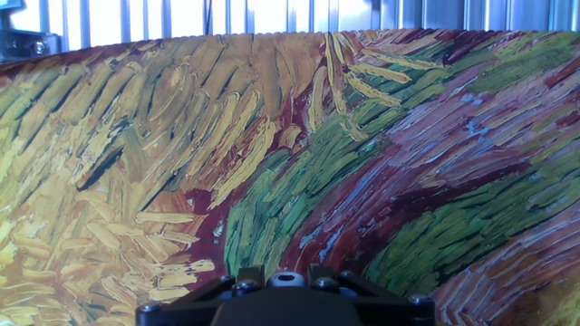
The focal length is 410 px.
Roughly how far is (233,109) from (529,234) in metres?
0.311

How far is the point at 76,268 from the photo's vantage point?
0.415 meters

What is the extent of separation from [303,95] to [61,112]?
9.35 inches

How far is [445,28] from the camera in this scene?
1.257ft

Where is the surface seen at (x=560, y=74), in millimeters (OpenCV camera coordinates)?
(250, -79, 383)

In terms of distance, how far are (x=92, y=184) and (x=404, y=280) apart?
1.057 feet

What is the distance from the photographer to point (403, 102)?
39.0 cm

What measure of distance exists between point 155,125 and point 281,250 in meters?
0.174

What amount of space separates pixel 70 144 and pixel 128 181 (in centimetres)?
6.7

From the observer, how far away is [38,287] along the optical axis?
16.49 inches

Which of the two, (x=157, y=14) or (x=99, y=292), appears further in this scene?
(x=99, y=292)

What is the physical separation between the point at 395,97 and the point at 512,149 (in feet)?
0.398

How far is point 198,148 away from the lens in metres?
0.400

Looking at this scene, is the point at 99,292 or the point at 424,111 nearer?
the point at 424,111

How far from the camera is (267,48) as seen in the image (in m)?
0.389

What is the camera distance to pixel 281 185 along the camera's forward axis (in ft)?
1.317

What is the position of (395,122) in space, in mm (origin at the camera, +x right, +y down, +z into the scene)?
(99, -35, 392)

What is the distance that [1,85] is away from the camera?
0.400 meters

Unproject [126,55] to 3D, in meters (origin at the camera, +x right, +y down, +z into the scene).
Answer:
(-0.159, -0.100, 0.394)

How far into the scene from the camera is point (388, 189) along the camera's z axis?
39.9cm
